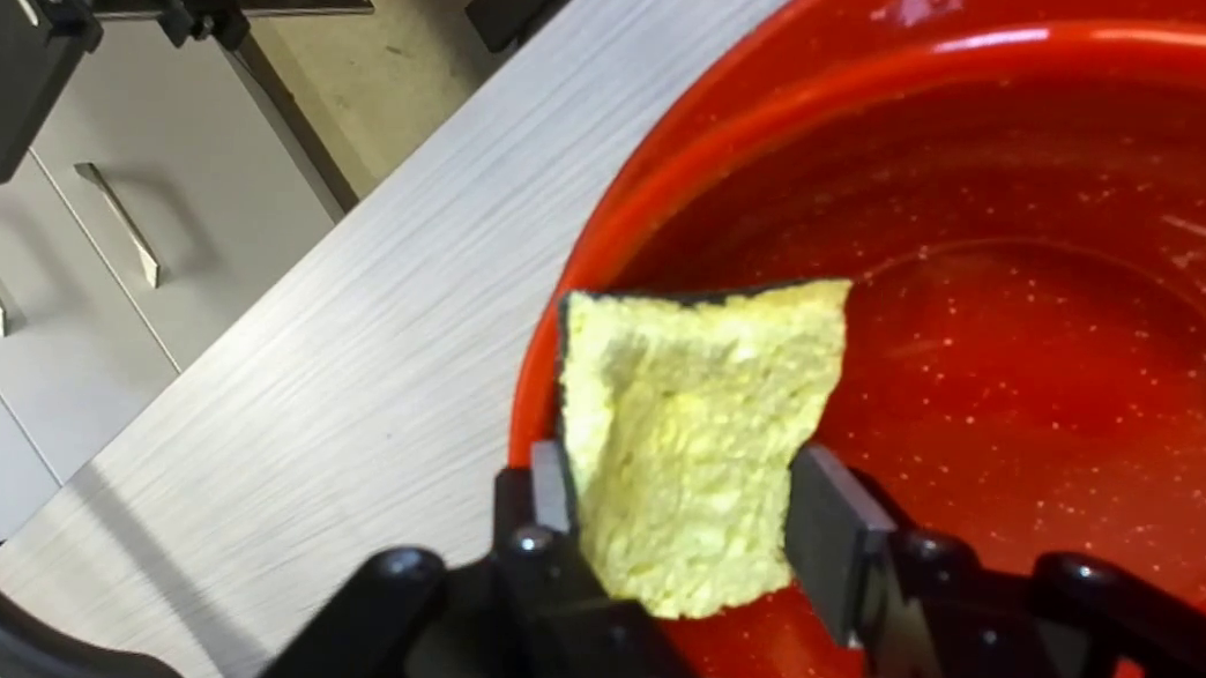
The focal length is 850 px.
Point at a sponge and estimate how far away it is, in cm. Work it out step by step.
Location: (707, 387)
Edge pixels: (705, 300), (705, 617)
Size in pixels = 617 - 300 = 317 px
Real size: about 6.3 cm
Depth = focal length * real size / size in pixels = 850 * 6.3 / 317 = 16.9 cm
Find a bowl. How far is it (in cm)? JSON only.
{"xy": [1013, 369], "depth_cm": 17.3}
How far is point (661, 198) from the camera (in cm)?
15.8
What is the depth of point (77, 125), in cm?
107.6
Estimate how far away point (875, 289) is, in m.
0.177
